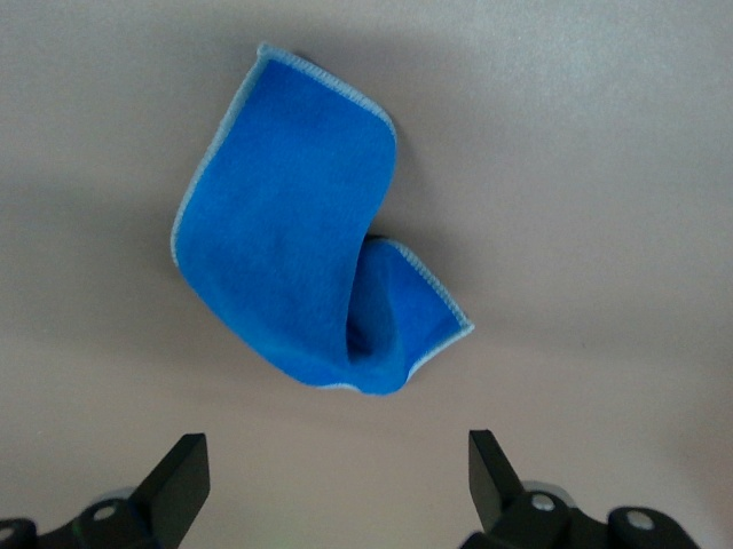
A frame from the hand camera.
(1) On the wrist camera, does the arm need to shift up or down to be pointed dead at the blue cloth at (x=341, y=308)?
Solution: Up
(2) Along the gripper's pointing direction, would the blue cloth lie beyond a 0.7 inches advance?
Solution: Yes
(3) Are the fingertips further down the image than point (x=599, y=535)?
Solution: No
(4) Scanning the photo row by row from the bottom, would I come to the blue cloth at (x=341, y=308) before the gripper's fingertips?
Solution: No
